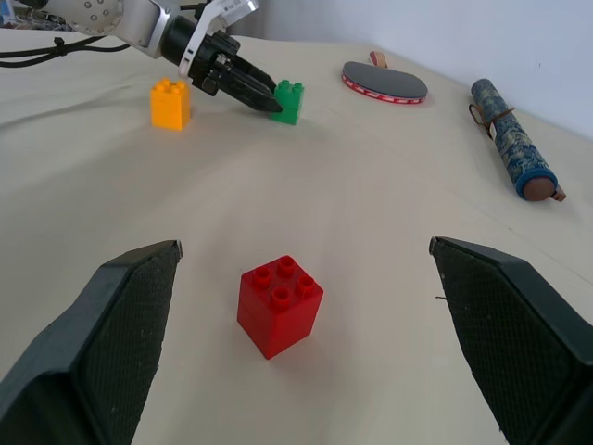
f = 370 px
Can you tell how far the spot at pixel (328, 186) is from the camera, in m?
0.338 metres
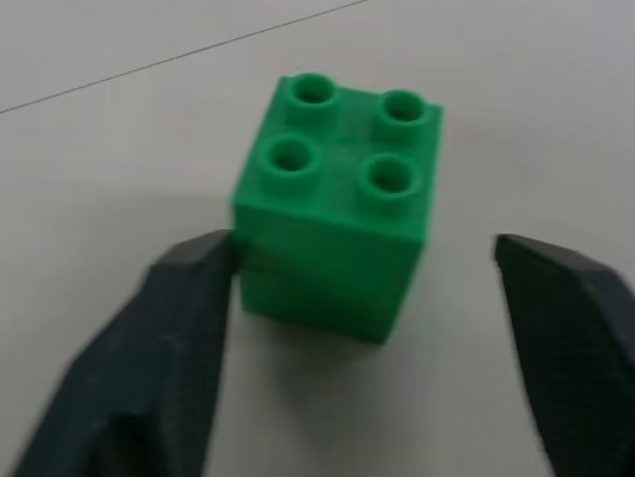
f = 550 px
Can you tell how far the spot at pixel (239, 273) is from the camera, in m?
0.101 metres
